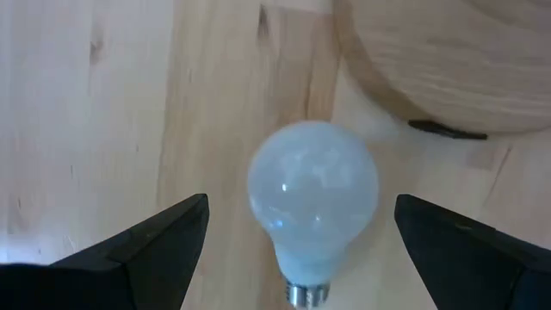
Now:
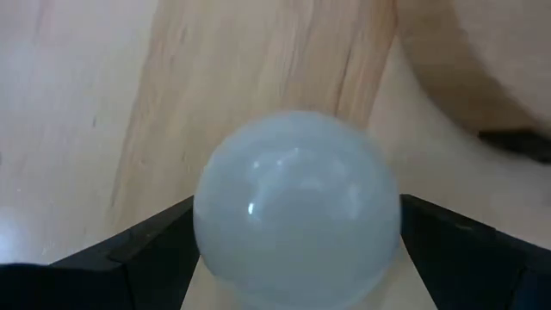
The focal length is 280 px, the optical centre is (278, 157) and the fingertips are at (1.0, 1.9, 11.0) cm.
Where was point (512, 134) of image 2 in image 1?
[424, 122]
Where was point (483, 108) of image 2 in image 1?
[400, 107]
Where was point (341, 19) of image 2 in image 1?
[301, 50]
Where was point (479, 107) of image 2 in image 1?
[398, 105]
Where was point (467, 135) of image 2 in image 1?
[402, 122]
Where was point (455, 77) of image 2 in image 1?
[379, 87]
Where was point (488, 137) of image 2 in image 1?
[414, 123]
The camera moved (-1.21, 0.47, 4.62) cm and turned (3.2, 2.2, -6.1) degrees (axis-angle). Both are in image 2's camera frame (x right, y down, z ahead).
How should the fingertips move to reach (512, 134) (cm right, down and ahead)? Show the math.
In image 1: (424, 122)
Lens distortion: small
With the camera's turn undone = (424, 122) rotated by (-3.2, -2.2, 6.1) degrees = (412, 153)
Parallax in x = 412 - 512 = -100 px
Pixels from centre = 412 - 278 = 134 px
Depth = (focal length · move right - pixels from centre · move ahead) / parallax = (280 · (-1.21) - 134 · 4.62) / (-100) = (-338.8 - 619.08) / (-100) = -957.88 / (-100) = 9.6 cm
Right of the camera ≈ 8.2 cm
Down from the camera ≈ -0.8 cm
Offset = (right, down, depth) - fingertips = (8.2, -0.8, 9.6) - (1.0, 1.9, 11.0) = (7.2, -2.7, -1.4) cm
Would the fingertips close on that exact spot? no
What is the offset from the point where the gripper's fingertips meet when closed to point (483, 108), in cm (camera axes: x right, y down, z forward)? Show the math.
In image 1: (400, 107)
Lens distortion: small
With the camera's turn undone = (400, 107) rotated by (-3.2, -2.2, 6.1) degrees = (390, 136)
Parallax in x = 390 - 483 = -93 px
Pixels from centre = 390 - 278 = 112 px
Depth = (focal length · move right - pixels from centre · move ahead) / parallax = (280 · (-1.21) - 112 · 4.62) / (-93) = (-338.8 - 517.44) / (-93) = -856.24 / (-93) = 9.2 cm
Right of the camera = (x - centre x) · depth / focal length = (483 - 278) · 9.2 / 280 = 6.7 cm
Down from the camera = (y - centre y) · depth / focal length = (108 - 157) · 9.2 / 280 = -1.6 cm
Offset = (right, down, depth) - fingertips = (6.7, -1.6, 9.2) - (1.0, 1.9, 11.0) = (5.7, -3.5, -1.8) cm
Would the fingertips close on that exact spot? no
